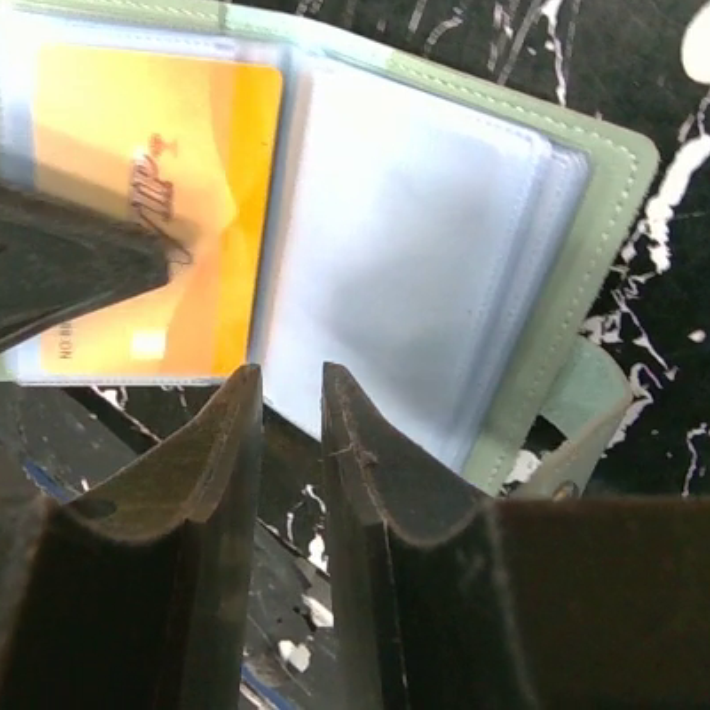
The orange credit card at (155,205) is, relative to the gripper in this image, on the left.
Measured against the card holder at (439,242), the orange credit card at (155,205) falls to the left in the image.
